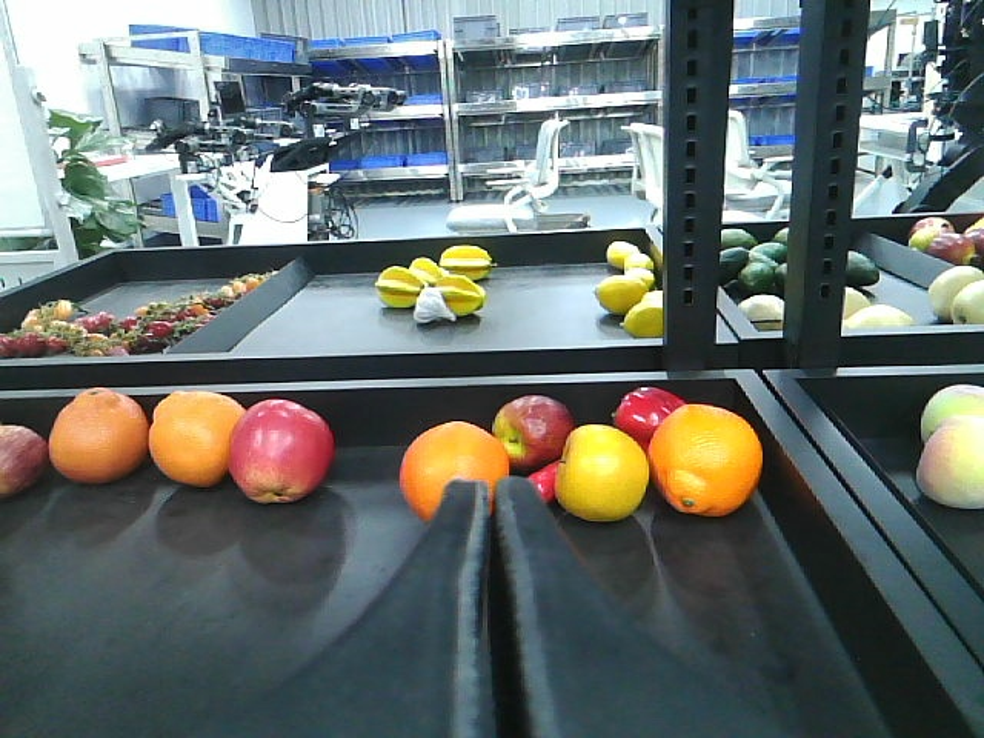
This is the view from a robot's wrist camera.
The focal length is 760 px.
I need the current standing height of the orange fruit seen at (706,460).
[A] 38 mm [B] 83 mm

[B] 83 mm

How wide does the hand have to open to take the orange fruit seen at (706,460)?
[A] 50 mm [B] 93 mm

[B] 93 mm

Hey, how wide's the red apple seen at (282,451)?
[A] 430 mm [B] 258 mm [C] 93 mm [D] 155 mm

[C] 93 mm

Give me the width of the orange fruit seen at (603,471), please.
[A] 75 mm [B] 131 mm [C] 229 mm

[A] 75 mm

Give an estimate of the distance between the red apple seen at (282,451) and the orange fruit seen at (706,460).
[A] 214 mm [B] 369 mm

[B] 369 mm

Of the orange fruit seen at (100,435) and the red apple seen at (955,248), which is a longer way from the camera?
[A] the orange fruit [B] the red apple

[B] the red apple

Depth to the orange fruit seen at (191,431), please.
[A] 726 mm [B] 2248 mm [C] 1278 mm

[A] 726 mm

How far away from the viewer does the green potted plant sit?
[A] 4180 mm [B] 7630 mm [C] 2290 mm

[C] 2290 mm

